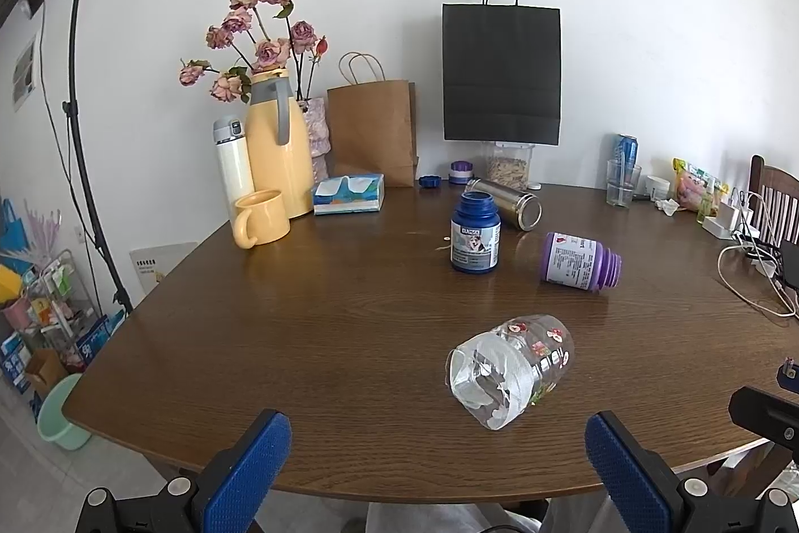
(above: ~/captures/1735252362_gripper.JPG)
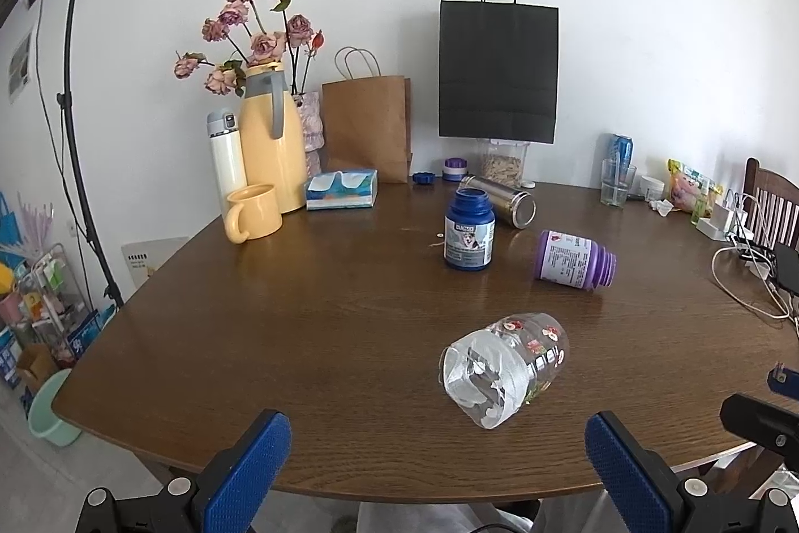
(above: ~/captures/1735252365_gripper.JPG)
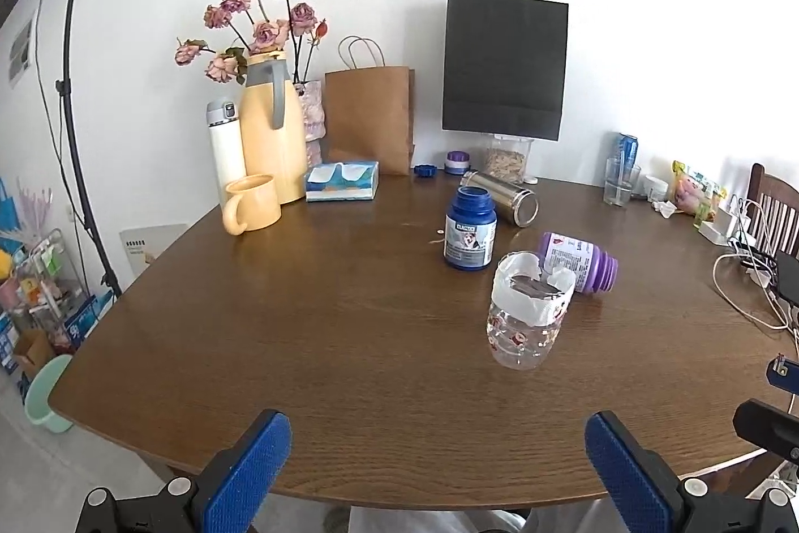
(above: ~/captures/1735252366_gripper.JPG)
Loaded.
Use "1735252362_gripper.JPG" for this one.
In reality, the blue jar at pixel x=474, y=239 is 0.062 meters wide.
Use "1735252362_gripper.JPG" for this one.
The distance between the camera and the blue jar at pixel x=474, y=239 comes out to 0.422 meters.
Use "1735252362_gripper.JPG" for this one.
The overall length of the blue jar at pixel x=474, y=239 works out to 0.105 meters.
